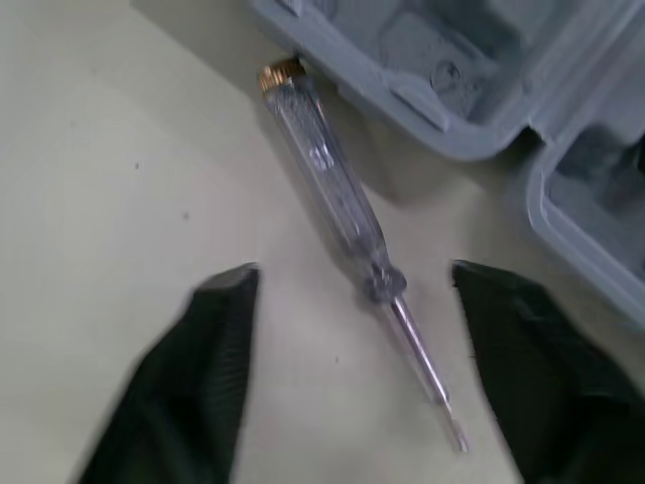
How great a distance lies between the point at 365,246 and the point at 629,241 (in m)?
0.072

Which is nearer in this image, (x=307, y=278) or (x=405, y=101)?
(x=405, y=101)

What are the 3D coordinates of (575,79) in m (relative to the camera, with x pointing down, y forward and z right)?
(-0.037, 0.089, 0.057)

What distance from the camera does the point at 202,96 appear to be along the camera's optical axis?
10.8 centimetres

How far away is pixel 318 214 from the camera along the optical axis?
0.365 feet

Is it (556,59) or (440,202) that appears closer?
(556,59)

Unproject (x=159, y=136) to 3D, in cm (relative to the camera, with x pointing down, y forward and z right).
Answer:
(-2.9, 10.8, -4.6)

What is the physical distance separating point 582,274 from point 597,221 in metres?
0.023

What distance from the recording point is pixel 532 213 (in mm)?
90

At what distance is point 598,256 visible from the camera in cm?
9.2

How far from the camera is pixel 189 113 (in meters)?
0.108

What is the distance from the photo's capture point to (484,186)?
11.2 centimetres

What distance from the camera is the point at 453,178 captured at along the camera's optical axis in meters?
0.112

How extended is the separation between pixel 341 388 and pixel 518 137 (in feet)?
0.279

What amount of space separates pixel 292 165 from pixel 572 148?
73 millimetres

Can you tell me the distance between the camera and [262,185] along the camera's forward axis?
0.111m
